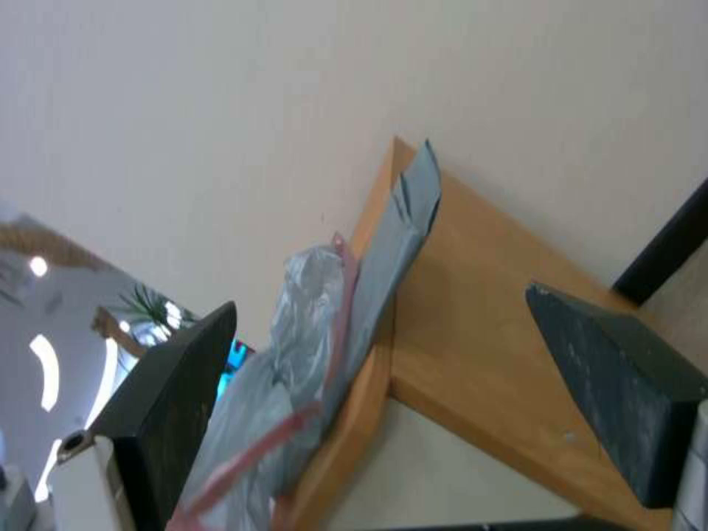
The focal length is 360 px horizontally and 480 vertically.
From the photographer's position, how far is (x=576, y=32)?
0.449 metres

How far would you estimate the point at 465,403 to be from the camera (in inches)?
9.27

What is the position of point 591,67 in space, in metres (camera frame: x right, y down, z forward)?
(0.310, -0.195, 0.463)

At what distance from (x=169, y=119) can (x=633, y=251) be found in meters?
0.737

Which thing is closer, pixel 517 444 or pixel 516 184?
pixel 517 444

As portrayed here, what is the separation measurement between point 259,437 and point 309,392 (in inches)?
1.82

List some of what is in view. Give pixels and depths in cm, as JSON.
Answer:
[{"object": "bag", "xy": [309, 332], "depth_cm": 28.1}]

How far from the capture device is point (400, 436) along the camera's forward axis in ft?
0.781

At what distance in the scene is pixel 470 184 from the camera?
1.765 feet

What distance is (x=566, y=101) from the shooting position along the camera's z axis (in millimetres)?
482

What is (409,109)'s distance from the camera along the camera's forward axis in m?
0.504

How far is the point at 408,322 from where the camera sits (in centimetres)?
25.9

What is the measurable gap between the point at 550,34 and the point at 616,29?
7.9 cm

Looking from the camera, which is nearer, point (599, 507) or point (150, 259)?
point (599, 507)

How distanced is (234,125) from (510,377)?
45.4cm

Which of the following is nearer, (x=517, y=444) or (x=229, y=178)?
(x=517, y=444)

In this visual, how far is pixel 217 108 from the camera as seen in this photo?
20.83 inches

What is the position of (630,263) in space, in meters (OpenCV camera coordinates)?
(0.442, -0.004, 0.568)
